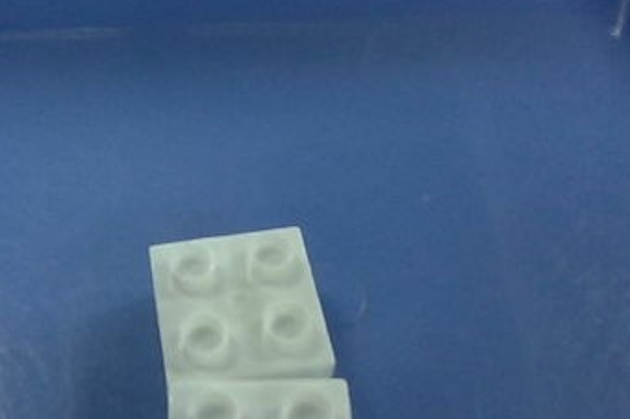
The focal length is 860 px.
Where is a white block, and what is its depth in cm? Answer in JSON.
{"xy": [239, 314], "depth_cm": 16.8}
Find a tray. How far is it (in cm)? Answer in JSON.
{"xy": [486, 62], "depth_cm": 23.9}
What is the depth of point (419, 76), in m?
0.235
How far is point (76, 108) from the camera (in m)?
0.229
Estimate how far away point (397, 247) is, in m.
0.201
